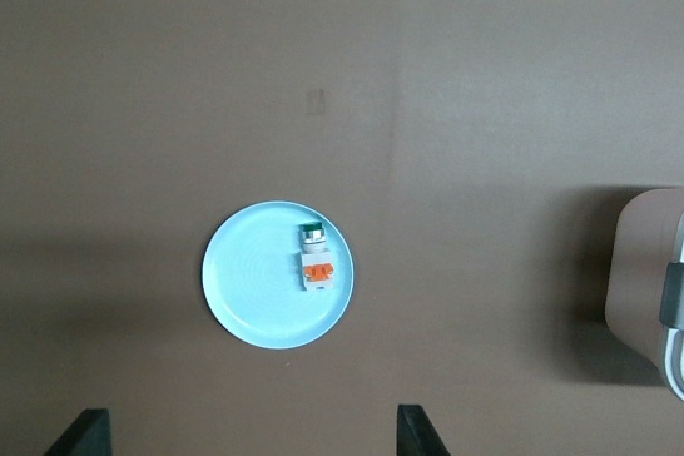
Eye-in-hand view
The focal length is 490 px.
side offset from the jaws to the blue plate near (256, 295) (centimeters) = 2.9 to the left
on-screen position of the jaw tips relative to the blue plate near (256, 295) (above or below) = below
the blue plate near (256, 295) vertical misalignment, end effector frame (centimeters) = 5.3 down
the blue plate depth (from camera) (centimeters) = 61.2
